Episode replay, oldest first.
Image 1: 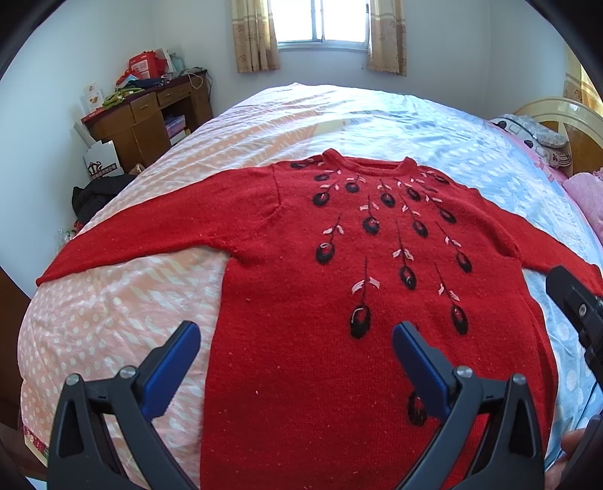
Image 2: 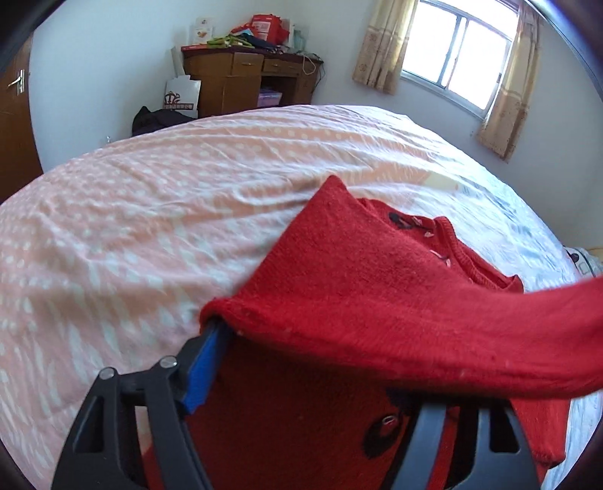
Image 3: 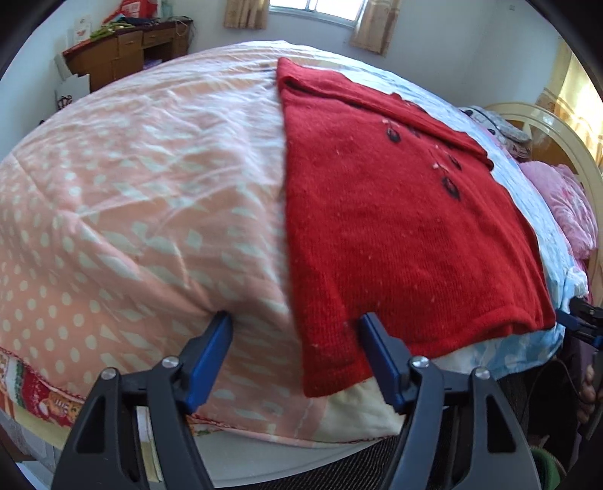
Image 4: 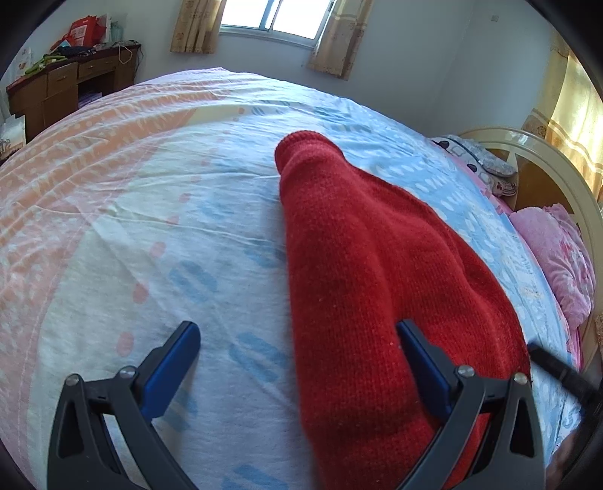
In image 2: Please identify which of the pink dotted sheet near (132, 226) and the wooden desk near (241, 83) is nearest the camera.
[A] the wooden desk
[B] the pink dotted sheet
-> B
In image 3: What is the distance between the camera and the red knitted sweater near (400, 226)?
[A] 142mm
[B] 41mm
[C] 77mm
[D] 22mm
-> A
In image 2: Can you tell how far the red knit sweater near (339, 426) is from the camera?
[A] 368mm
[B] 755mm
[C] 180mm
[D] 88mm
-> D
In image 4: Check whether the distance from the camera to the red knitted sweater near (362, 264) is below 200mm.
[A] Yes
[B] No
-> A
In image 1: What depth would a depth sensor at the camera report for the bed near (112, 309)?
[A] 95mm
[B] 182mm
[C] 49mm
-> B
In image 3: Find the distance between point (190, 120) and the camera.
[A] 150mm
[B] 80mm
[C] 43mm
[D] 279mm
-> A
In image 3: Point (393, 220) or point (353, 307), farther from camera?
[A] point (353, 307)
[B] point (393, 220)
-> B
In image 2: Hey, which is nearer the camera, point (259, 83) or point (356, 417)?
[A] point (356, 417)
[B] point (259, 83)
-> A
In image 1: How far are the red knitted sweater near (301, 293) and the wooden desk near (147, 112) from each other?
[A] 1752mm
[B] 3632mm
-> A
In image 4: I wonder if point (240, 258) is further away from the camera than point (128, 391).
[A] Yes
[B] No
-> A
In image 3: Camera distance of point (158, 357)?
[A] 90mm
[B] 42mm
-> A
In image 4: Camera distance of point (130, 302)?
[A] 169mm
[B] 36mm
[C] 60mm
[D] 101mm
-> D
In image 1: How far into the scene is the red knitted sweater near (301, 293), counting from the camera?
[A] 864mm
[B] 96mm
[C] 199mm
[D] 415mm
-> C
